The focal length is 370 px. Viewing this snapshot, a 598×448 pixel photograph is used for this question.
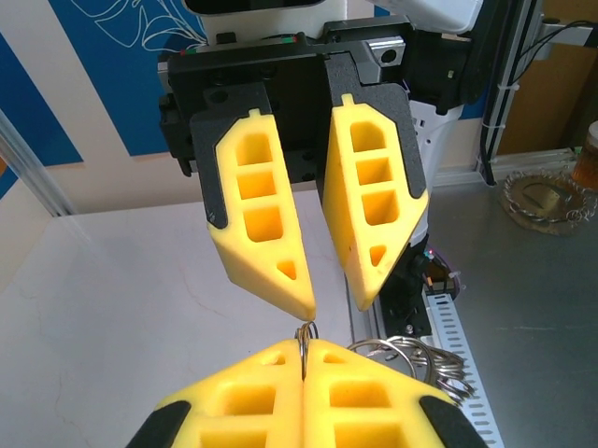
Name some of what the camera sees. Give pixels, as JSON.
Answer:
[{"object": "keyring", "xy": [306, 333]}]

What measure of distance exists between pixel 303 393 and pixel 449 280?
2.058 feet

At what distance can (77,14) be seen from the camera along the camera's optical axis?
0.623 meters

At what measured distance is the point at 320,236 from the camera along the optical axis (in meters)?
0.753

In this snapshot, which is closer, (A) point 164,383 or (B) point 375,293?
(B) point 375,293

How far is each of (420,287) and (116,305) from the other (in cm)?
55.8

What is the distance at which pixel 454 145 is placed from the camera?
2.636ft

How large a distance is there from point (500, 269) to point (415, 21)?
1.603 feet

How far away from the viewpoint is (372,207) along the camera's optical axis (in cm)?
11.4

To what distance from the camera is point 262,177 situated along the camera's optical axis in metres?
0.110

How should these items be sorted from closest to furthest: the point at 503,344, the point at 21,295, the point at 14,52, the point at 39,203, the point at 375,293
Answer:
the point at 375,293
the point at 503,344
the point at 14,52
the point at 21,295
the point at 39,203

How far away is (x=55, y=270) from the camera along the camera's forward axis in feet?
2.565

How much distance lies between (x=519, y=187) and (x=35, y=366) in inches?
38.68

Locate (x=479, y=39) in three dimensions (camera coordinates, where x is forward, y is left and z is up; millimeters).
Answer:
(360, -178, 182)

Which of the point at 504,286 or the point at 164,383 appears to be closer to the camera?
the point at 164,383

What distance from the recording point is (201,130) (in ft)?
0.368

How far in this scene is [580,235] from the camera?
0.675 metres

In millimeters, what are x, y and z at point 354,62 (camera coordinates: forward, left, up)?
(123, -18, 54)
